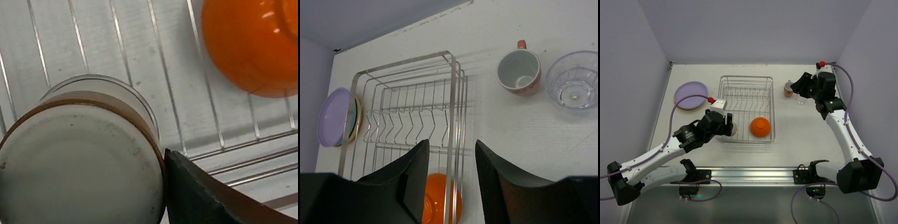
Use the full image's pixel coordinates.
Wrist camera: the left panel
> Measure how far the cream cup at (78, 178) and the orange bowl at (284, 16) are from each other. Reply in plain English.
A string stretched from the cream cup at (78, 178) to the orange bowl at (284, 16) would measure 17.7 centimetres.
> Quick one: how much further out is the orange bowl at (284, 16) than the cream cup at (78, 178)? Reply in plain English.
From the camera, the orange bowl at (284, 16) is more distant than the cream cup at (78, 178) by 11.3 centimetres.
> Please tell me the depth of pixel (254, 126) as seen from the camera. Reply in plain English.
From the viewpoint of this photo, pixel (254, 126) is 31.8 centimetres away.
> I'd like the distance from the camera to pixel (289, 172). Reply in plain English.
Pixel (289, 172) lies at roughly 32.6 centimetres from the camera.
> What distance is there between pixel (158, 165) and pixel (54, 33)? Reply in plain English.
As the crow flies, pixel (158, 165) to pixel (54, 33) is 18.9 centimetres.
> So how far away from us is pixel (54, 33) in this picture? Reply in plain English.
Pixel (54, 33) lies at roughly 28.1 centimetres from the camera.
